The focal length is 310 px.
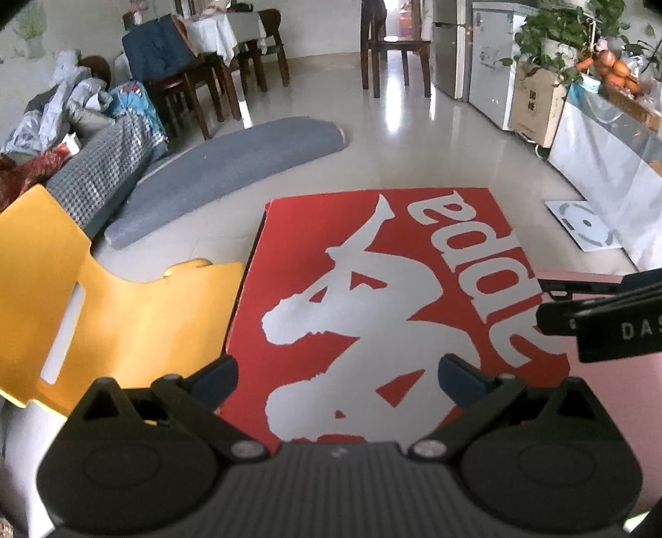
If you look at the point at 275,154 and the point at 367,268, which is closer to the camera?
the point at 367,268

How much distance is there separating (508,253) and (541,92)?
1.26m

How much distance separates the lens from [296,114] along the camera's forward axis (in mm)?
1658

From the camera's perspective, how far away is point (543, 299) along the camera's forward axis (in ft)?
0.64

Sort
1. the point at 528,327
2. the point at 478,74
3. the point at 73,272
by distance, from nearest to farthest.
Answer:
the point at 528,327 < the point at 73,272 < the point at 478,74

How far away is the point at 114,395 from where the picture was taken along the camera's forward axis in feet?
0.23

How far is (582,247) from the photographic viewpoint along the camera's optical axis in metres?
0.71

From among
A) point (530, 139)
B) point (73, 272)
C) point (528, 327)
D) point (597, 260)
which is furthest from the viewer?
point (530, 139)

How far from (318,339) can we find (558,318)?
0.488ft

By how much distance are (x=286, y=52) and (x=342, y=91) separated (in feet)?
6.29

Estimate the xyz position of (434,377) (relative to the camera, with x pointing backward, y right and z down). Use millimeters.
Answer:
(-174, 59, 58)

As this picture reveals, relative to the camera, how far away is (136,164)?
1127 mm

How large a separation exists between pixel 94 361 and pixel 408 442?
1.432 ft

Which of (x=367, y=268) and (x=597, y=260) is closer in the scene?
(x=367, y=268)

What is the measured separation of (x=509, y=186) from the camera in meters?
0.96

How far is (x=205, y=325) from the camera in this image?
1.191 ft

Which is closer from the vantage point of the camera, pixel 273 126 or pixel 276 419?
pixel 276 419

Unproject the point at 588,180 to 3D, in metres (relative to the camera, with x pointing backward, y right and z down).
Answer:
(-0.831, 0.962, -0.390)

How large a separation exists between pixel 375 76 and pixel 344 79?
72.4cm

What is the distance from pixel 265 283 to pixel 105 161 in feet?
4.09

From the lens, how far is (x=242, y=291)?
23.8cm

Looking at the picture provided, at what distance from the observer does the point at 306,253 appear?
26.0 cm

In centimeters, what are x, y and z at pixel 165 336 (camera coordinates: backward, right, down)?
(-36.2, -23.0, 7.2)
